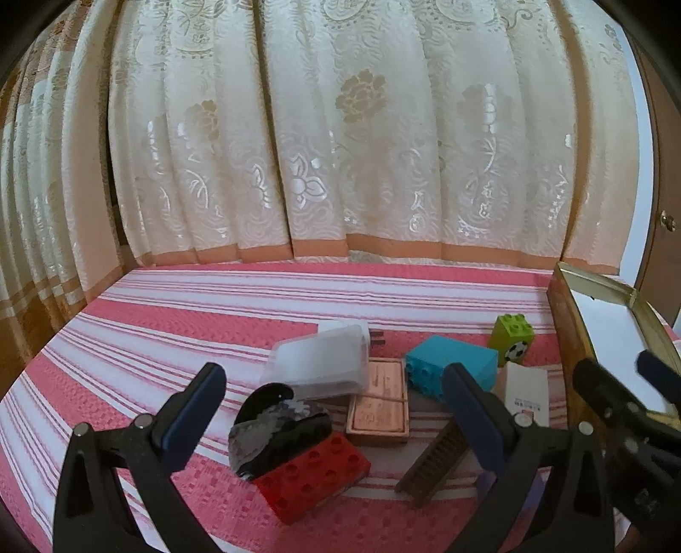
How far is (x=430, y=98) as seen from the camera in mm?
266

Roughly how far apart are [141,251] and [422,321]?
1.852ft

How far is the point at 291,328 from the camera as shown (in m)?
0.275

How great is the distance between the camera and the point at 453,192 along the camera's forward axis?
35.0 centimetres

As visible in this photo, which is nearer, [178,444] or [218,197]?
[178,444]

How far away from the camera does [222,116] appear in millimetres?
297

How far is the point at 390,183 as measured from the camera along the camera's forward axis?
351 mm

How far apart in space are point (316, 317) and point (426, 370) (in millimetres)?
148

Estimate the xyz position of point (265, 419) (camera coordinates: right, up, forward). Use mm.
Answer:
(-41, -79, 142)

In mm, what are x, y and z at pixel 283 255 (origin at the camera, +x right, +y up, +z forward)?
(-83, 60, 426)

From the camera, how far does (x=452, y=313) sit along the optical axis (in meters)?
0.283

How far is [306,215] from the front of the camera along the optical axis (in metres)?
0.379

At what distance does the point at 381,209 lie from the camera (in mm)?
379

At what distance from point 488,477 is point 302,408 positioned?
0.127 meters

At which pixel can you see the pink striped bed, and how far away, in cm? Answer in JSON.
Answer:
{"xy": [170, 323], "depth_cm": 28.7}

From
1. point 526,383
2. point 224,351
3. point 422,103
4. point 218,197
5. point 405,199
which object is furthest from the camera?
point 218,197

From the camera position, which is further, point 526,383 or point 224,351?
point 224,351

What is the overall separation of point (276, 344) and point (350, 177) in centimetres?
28.5
